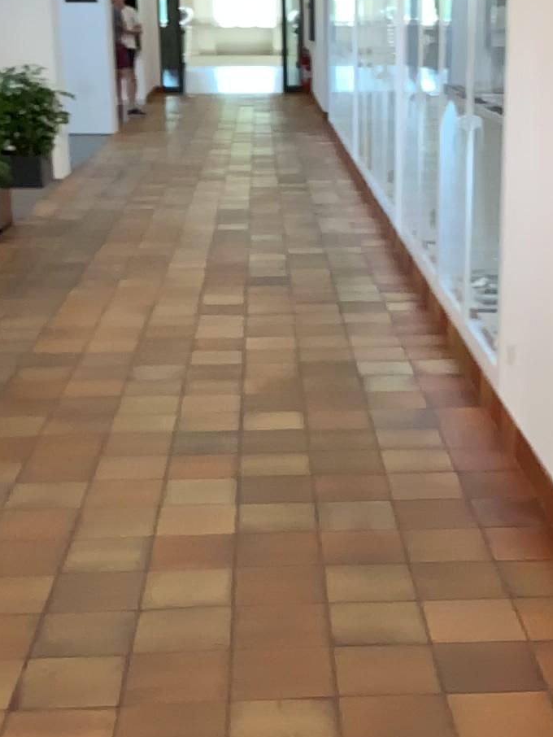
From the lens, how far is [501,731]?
290cm

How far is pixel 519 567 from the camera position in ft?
12.3

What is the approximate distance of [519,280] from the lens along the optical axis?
4.41 m

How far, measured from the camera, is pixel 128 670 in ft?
10.6

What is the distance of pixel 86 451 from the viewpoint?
4.78 meters

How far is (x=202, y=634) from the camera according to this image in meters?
3.41

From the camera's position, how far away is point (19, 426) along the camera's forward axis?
5.05 metres

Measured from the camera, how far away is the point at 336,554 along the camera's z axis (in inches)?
153
